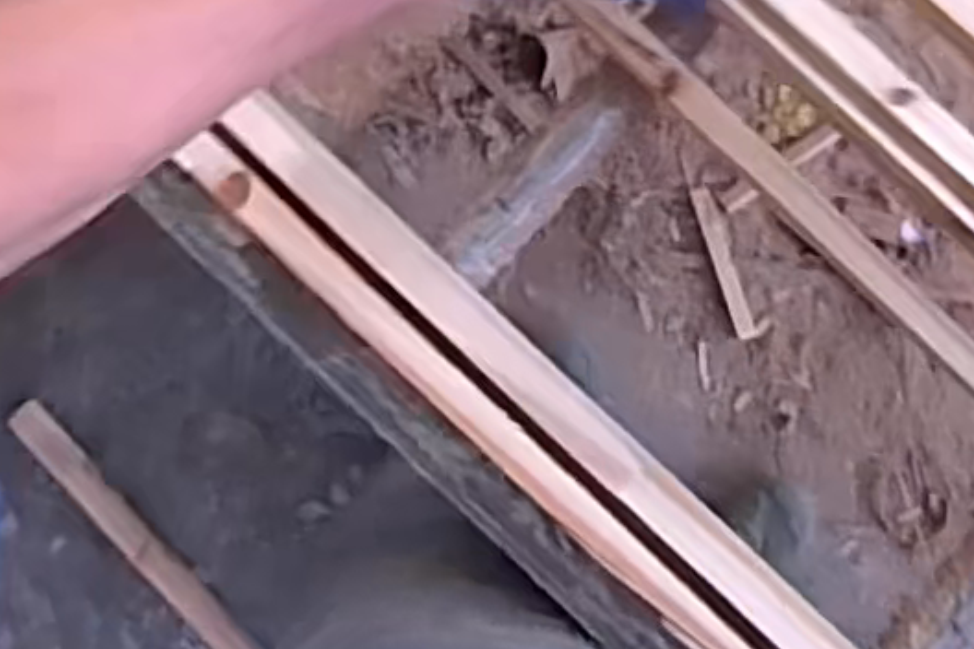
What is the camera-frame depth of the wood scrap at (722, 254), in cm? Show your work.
Opposite edges: (698, 184), (753, 340)
Real size across the view ≈ 19.2 cm
Apparent size = √((753 - 698)² + (340 - 184)²) = 165 px
Focal length ≈ 1190 px
Depth = focal length × real size / apparent size = 1190 × 19.2 / 165 = 138.5 cm
